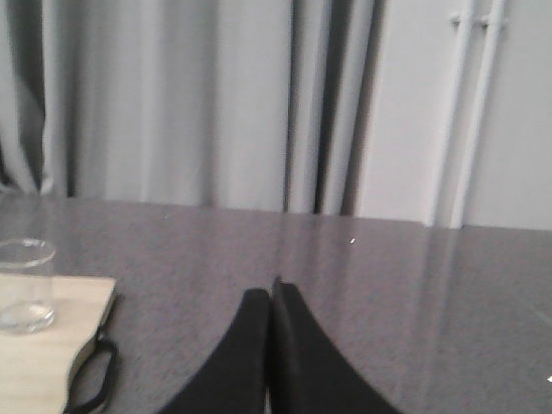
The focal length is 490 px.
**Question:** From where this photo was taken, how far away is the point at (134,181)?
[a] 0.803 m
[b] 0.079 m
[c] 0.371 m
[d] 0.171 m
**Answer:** a

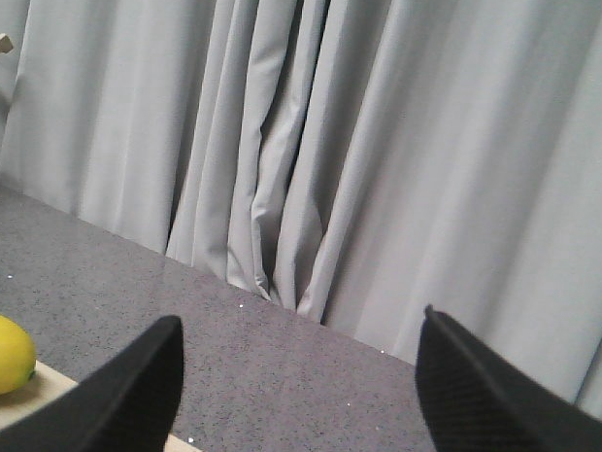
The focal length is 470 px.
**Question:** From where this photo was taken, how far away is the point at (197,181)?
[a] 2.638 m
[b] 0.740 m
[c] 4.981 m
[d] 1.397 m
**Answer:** b

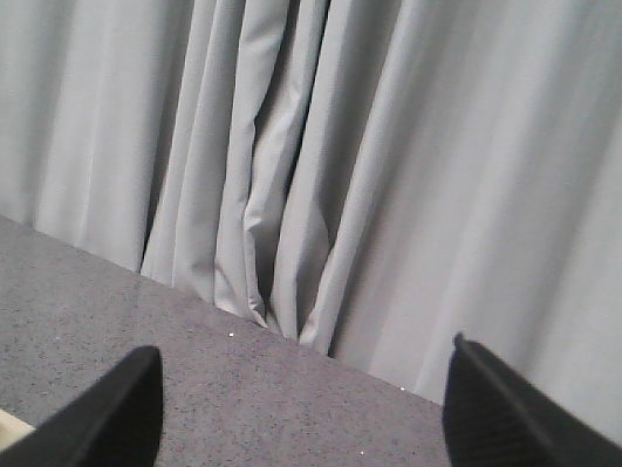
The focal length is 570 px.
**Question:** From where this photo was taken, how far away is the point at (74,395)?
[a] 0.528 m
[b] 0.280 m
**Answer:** a

